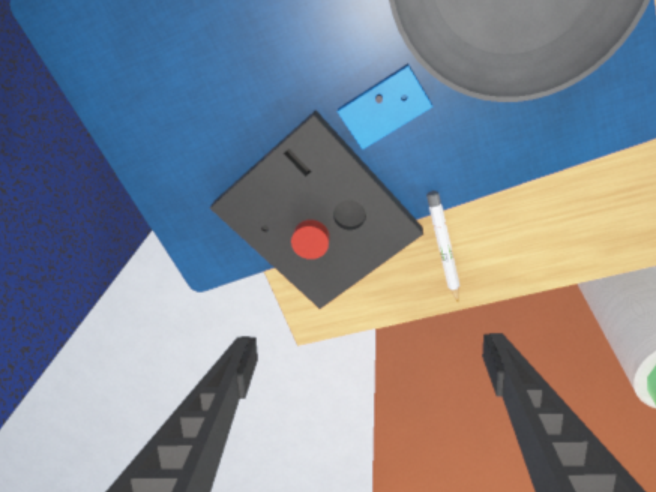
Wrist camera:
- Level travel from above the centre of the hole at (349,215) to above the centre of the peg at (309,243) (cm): 3.9
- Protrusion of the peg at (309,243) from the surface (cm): 1.3
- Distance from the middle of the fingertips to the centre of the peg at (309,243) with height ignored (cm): 13.9
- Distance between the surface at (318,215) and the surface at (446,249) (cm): 11.7
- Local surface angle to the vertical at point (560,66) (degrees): 61
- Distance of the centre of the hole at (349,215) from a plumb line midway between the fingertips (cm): 10.9
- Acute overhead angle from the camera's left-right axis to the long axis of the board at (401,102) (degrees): 35
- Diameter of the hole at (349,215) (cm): 2.8
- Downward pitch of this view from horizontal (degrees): 61
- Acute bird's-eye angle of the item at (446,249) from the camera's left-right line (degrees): 73
